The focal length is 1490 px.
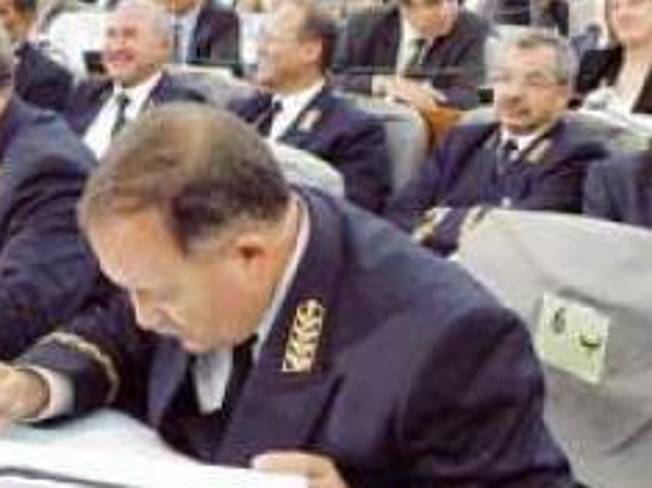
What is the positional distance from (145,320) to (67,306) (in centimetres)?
70

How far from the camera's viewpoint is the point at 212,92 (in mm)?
4592

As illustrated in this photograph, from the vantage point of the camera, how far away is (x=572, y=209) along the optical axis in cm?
349

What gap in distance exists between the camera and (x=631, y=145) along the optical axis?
362 cm

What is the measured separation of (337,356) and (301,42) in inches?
111

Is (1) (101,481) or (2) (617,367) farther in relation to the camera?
(2) (617,367)

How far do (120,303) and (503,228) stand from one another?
0.50 metres

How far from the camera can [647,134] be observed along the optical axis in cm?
357

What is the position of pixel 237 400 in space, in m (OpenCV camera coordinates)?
(-0.09, 0.17, 1.58)

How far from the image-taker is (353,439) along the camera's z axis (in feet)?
4.73

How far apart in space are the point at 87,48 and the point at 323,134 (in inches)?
121

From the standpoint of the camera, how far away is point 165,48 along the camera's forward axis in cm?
451

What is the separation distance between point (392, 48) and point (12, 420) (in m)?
4.58

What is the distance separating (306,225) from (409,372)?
0.20 metres

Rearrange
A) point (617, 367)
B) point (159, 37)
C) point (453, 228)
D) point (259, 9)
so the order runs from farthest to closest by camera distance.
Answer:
point (259, 9), point (159, 37), point (453, 228), point (617, 367)

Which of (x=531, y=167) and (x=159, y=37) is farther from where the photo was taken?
(x=159, y=37)

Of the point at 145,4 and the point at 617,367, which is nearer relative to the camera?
the point at 617,367

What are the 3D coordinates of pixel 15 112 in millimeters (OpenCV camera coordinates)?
(-486, -207, 2306)

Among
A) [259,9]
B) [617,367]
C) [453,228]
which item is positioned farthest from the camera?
[259,9]

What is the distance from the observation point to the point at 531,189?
3510 millimetres

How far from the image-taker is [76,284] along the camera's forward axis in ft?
6.97

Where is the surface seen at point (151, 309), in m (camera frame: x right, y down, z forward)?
(-0.17, 0.06, 1.42)

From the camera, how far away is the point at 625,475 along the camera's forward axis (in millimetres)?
1734
